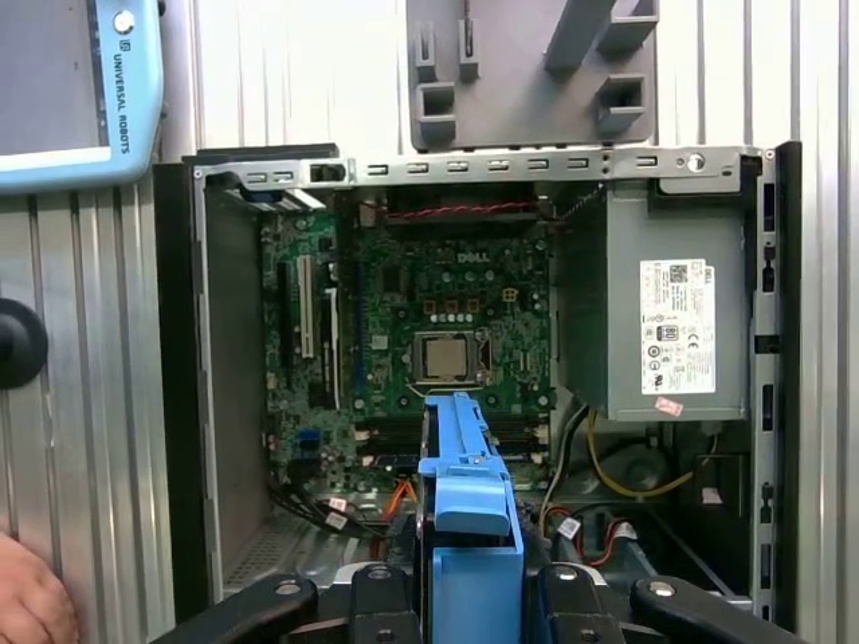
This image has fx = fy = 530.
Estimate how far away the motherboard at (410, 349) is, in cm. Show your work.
Physical size ≈ 24.3 cm
Endpoints: (265, 351), (550, 349)
Size in the image = √((550 - 265)² + (351 - 349)²) = 285 px
Distance from the camera = focal length · physical size / size in the image = 530 · 24.3 / 285 = 45.2 cm
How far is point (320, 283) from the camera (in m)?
0.448
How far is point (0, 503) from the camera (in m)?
0.493
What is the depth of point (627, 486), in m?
0.456
